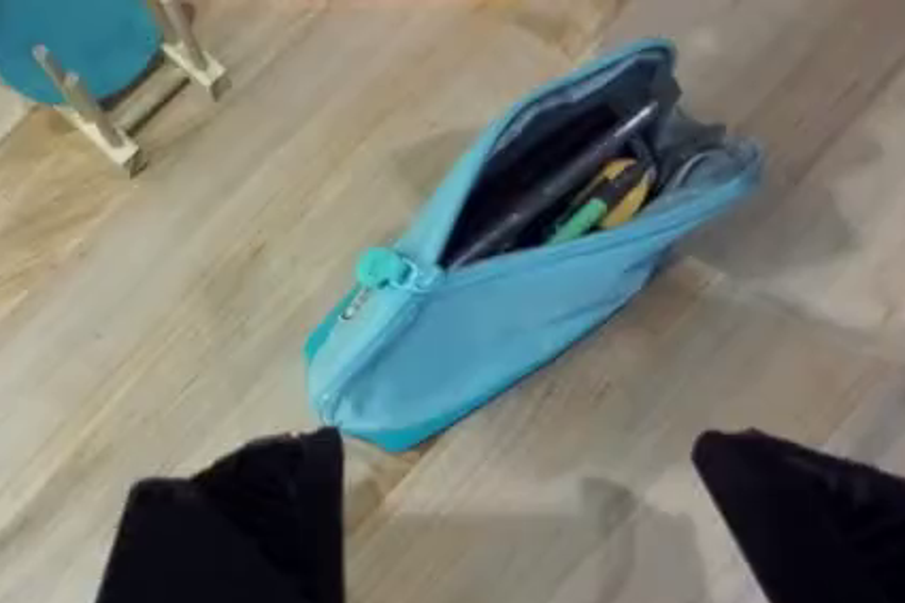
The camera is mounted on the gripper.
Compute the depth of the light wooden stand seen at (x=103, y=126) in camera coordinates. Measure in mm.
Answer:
421 millimetres
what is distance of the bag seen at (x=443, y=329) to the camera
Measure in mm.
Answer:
335 millimetres
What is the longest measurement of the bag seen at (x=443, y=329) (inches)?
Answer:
8.9 inches
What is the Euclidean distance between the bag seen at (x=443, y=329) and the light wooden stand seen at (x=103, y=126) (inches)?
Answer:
8.9 inches
